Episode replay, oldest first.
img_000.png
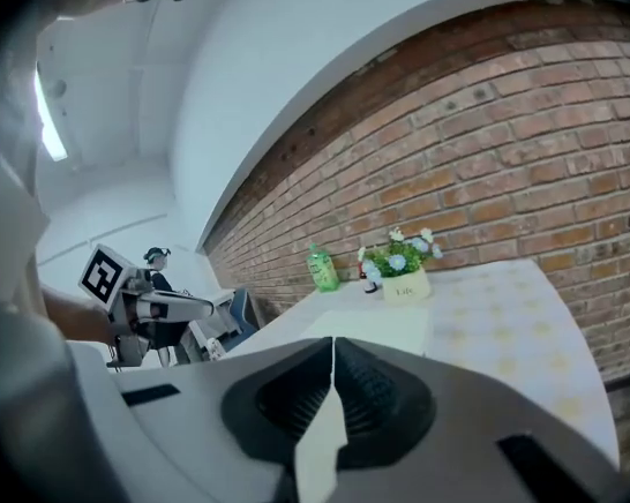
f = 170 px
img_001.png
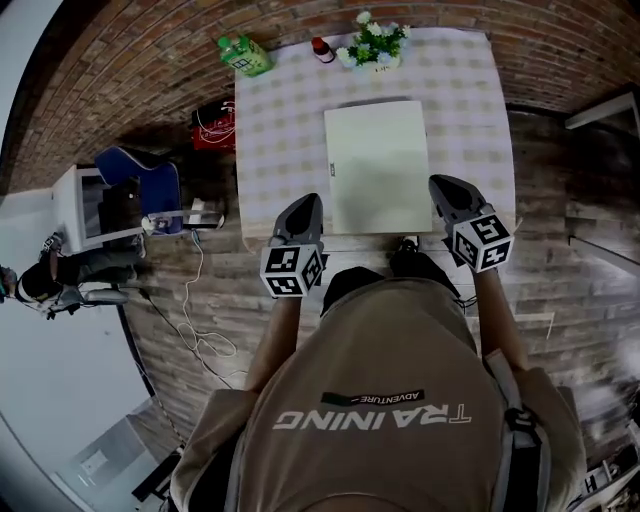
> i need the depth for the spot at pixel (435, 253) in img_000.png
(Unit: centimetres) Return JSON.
{"value_cm": 35.2}
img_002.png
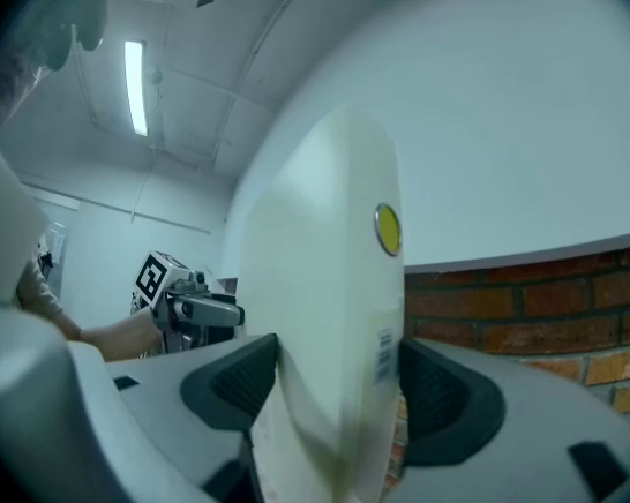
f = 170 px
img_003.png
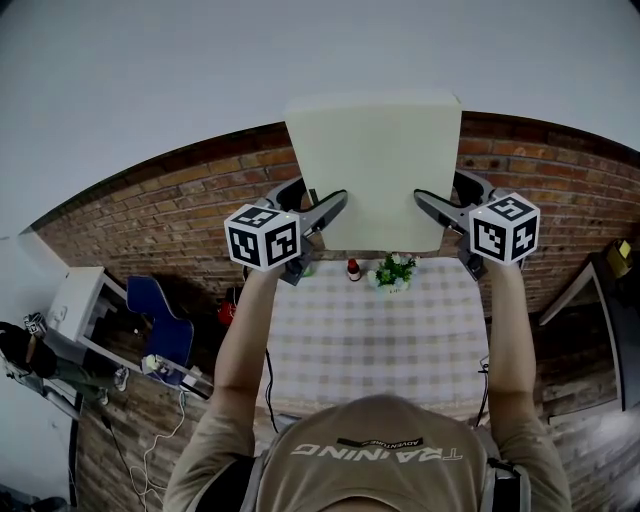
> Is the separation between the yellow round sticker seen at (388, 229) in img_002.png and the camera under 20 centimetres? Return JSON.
{"value": true}
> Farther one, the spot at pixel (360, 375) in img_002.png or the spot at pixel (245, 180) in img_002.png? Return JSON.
{"value": "spot at pixel (245, 180) in img_002.png"}
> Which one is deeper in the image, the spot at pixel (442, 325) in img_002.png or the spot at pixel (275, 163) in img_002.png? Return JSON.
{"value": "spot at pixel (275, 163) in img_002.png"}
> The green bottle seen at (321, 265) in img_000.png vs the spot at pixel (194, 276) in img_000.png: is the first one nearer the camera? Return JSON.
{"value": true}
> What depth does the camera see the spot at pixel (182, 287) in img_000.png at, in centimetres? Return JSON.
{"value_cm": 226.0}
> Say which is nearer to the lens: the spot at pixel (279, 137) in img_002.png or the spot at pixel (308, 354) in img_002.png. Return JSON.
{"value": "spot at pixel (308, 354) in img_002.png"}
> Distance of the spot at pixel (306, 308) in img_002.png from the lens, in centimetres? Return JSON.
{"value_cm": 8.3}
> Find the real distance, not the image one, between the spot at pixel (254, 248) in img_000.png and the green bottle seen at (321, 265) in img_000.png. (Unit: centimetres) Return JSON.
{"value_cm": 71.4}
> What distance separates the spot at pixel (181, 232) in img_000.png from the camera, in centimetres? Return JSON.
{"value_cm": 236.9}
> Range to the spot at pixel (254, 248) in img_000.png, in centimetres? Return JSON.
{"value_cm": 122.8}
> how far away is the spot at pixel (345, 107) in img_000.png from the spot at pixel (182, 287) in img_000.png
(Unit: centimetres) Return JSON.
{"value_cm": 288.6}
